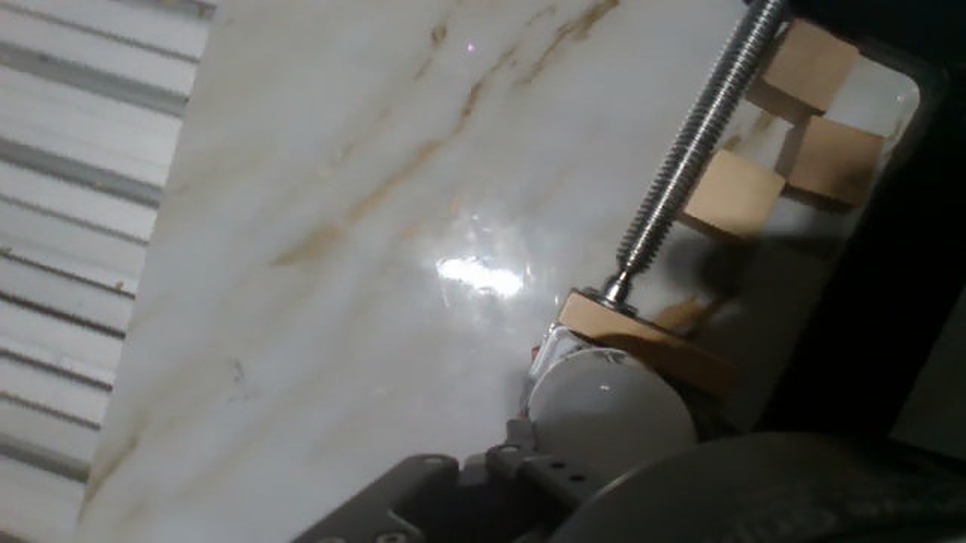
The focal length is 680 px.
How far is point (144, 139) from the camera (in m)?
0.33
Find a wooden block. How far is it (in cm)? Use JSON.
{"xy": [622, 332], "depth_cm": 28.4}
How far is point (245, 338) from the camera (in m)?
0.33
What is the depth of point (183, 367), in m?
0.33
